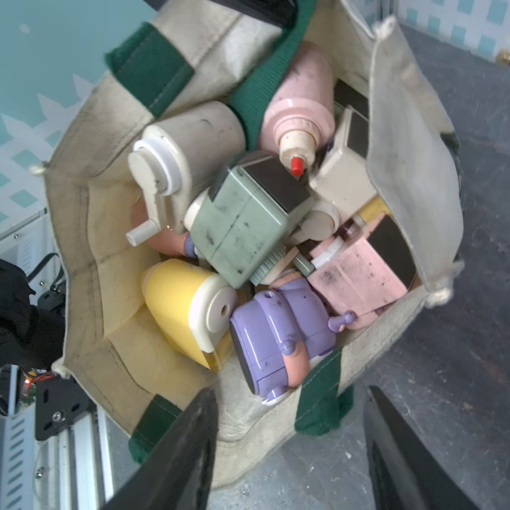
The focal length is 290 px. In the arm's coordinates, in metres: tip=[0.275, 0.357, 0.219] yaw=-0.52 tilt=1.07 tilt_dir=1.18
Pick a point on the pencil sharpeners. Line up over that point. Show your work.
Pencil sharpeners: pixel (257, 247)
Going straight down, the gripper lands at: (345, 438)
Error right in the picture ≈ -0.035 m
Error up in the picture ≈ 0.095 m
Picture right, in the arm's axes = (cos(yaw), sin(yaw)) = (cos(-0.52), sin(-0.52)) = (0.868, -0.497)
Picture up, in the arm's axes = (-sin(yaw), cos(yaw)) = (0.497, 0.868)
Move = error right × picture right + error up × picture up = -0.035 × (0.868, -0.497) + 0.095 × (0.497, 0.868) = (0.017, 0.100) m
Goal = tip + move = (0.275, 0.357) + (0.017, 0.100) = (0.292, 0.457) m
Length of the move = √(0.017² + 0.100²) = 0.101 m
Lined up before moving (within 0.02 m)? 0.101 ≥ 0.02, so no
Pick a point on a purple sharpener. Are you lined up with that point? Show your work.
Purple sharpener: pixel (279, 339)
Going straight down, the gripper lands at: (345, 438)
Error right in the picture ≈ -0.030 m
Error up in the picture ≈ 0.051 m
Picture right, in the arm's axes = (cos(yaw), sin(yaw)) = (cos(-0.52), sin(-0.52)) = (0.868, -0.497)
Picture up, in the arm's axes = (-sin(yaw), cos(yaw)) = (0.497, 0.868)
Move = error right × picture right + error up × picture up = -0.030 × (0.868, -0.497) + 0.051 × (0.497, 0.868) = (-0.001, 0.059) m
Goal = tip + move = (0.275, 0.357) + (-0.001, 0.059) = (0.274, 0.416) m
Length of the move = √((-0.001)² + 0.059²) = 0.059 m
Lined up (within 0.02 m)? 0.059 ≥ 0.02, so no
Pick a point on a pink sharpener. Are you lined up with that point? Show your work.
Pink sharpener: pixel (358, 276)
Going straight down, the gripper lands at: (345, 438)
Error right in the picture ≈ 0.029 m
Error up in the picture ≈ 0.084 m
Picture right, in the arm's axes = (cos(yaw), sin(yaw)) = (cos(-0.52), sin(-0.52)) = (0.868, -0.497)
Picture up, in the arm's axes = (-sin(yaw), cos(yaw)) = (0.497, 0.868)
Move = error right × picture right + error up × picture up = 0.029 × (0.868, -0.497) + 0.084 × (0.497, 0.868) = (0.067, 0.058) m
Goal = tip + move = (0.275, 0.357) + (0.067, 0.058) = (0.342, 0.415) m
Length of the move = √(0.067² + 0.058²) = 0.089 m
Lined up (within 0.02 m)? 0.089 ≥ 0.02, so no
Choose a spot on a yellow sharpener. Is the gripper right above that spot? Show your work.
Yellow sharpener: pixel (183, 308)
Going straight down, the gripper lands at: (345, 438)
Error right in the picture ≈ -0.102 m
Error up in the picture ≈ 0.073 m
Picture right, in the arm's axes = (cos(yaw), sin(yaw)) = (cos(-0.52), sin(-0.52)) = (0.868, -0.497)
Picture up, in the arm's axes = (-sin(yaw), cos(yaw)) = (0.497, 0.868)
Move = error right × picture right + error up × picture up = -0.102 × (0.868, -0.497) + 0.073 × (0.497, 0.868) = (-0.052, 0.114) m
Goal = tip + move = (0.275, 0.357) + (-0.052, 0.114) = (0.223, 0.471) m
Length of the move = √((-0.052)² + 0.114²) = 0.125 m
Lined up (within 0.02 m)? 0.125 ≥ 0.02, so no
